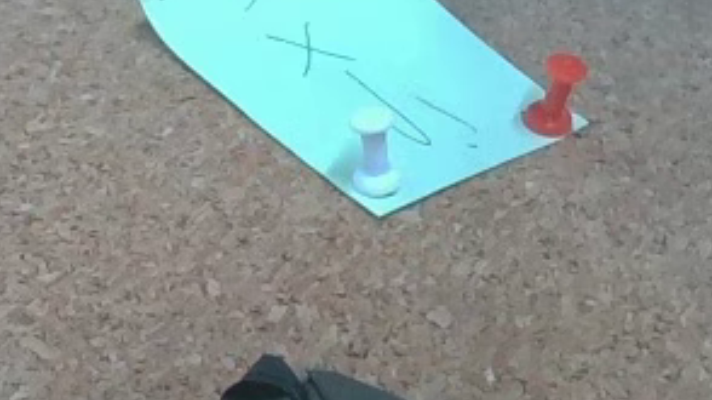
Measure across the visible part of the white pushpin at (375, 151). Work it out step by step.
Real span ≈ 1.4 cm
Opposite edges: (375, 107), (375, 197)
Span in the image = 197 - 107 = 90 px
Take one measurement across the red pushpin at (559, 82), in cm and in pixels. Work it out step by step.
Real span ≈ 1.3 cm
Opposite edges: (544, 133), (568, 55)
Span in the image = sqrt((568 - 544)^2 + (133 - 55)^2) = 82 px
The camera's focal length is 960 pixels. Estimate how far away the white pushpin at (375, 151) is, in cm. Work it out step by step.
Distance = focal length * real span / span in the image = 960 * 1.4 / 90 = 14.9 cm
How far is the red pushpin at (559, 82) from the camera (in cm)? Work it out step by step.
Distance = focal length * real span / span in the image = 960 * 1.3 / 82 = 15.2 cm
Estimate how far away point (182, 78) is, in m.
0.169
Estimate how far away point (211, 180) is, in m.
0.147
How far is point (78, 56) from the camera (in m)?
0.172
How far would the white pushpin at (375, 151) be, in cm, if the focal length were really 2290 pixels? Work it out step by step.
Distance = focal length * real span / span in the image = 2290 * 1.4 / 90 = 35.6 cm
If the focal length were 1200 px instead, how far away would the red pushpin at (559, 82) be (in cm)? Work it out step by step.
Distance = focal length * real span / span in the image = 1200 * 1.3 / 82 = 19.0 cm
